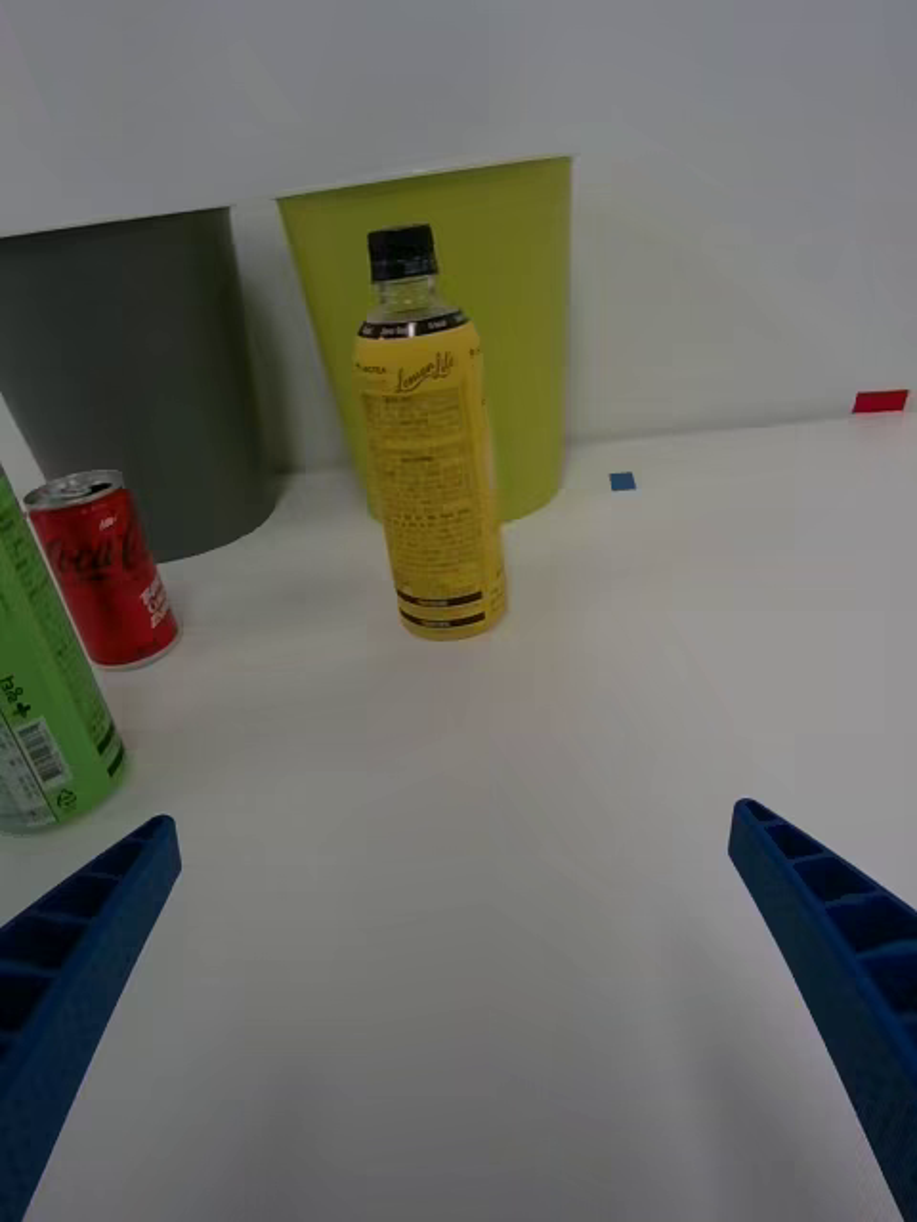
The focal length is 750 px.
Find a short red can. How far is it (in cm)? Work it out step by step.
Pixel: (96, 545)
Opposite edges: (67, 476), (146, 660)
Size in pixels = sqrt((146 - 67)^2 + (660 - 476)^2) = 200 px
Actual size ≈ 11.1 cm
Distance = focal length * actual size / size in pixels = 750 * 11.1 / 200 = 41.6 cm
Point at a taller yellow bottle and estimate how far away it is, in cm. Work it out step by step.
Pixel: (419, 375)
Opposite edges: (403, 228), (447, 638)
Size in pixels = sqrt((447 - 403)^2 + (638 - 228)^2) = 412 px
Actual size ≈ 20.4 cm
Distance = focal length * actual size / size in pixels = 750 * 20.4 / 412 = 37.1 cm
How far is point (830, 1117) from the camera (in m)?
0.20
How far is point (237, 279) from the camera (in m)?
0.54
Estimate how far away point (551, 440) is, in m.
0.55
